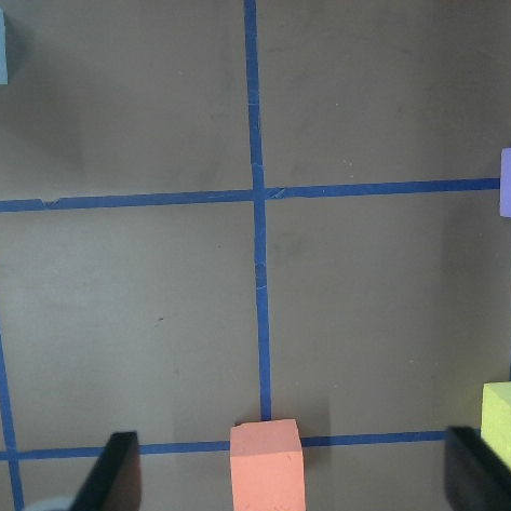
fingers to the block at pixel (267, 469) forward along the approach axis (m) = 0.248
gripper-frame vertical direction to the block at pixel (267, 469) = down
